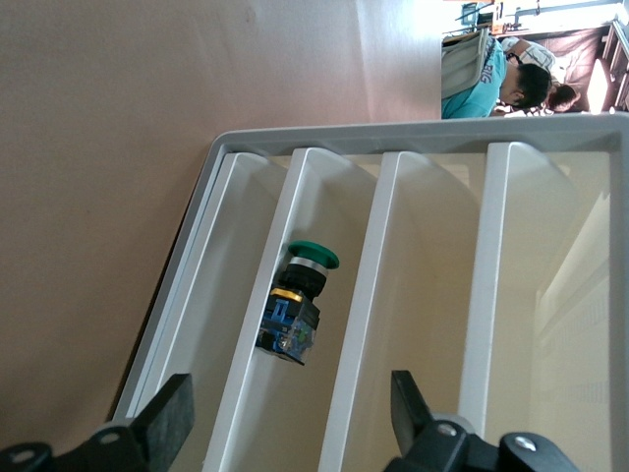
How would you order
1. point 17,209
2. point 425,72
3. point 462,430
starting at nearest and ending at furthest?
point 462,430
point 17,209
point 425,72

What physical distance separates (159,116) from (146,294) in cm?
12.7

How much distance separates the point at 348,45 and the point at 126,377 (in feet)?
1.683

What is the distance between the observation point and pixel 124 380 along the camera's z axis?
26.1 cm

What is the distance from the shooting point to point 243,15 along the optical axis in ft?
1.106

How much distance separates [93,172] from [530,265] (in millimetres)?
324

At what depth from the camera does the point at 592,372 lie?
0.702 feet

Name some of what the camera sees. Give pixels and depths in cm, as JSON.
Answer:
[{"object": "button", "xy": [295, 310], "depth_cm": 24.4}]

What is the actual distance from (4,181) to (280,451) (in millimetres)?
226

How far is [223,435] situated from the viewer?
0.738 ft

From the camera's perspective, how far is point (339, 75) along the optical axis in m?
0.538

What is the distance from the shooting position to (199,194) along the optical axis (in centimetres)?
29.8

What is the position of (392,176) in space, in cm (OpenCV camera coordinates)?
(4.9, -4.2, 25.0)

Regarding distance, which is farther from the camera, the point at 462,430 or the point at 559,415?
the point at 559,415

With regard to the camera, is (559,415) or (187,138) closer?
(559,415)

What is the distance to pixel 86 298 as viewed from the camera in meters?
0.231

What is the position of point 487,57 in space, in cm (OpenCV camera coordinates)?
(80.7, -86.6, 179.0)

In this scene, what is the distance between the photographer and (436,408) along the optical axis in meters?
0.390
